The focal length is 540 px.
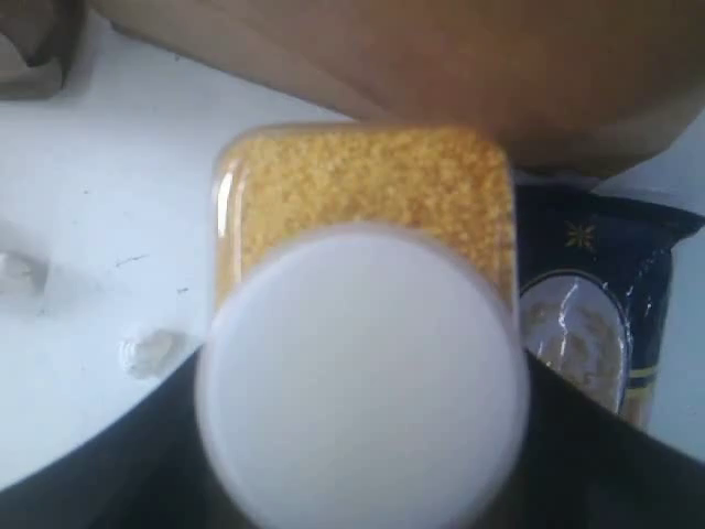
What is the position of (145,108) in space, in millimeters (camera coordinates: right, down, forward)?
(-93, -60, 248)

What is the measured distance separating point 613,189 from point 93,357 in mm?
240

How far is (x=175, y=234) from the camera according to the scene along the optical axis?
243 millimetres

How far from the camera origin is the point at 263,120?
248 mm

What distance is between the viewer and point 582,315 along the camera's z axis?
20.4cm

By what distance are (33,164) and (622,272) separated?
0.829 ft

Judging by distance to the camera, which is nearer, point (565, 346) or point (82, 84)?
point (565, 346)

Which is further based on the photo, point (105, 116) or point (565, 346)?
point (105, 116)

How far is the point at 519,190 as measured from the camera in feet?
0.697

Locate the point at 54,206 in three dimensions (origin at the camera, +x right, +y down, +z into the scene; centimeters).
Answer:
(-13.2, -1.5, 24.5)

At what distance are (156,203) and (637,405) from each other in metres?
0.217

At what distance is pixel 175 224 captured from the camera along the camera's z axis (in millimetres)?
244

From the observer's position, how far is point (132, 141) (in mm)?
247

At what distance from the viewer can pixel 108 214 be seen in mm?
244

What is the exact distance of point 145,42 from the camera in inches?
9.76

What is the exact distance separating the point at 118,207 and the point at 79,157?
1.15 inches
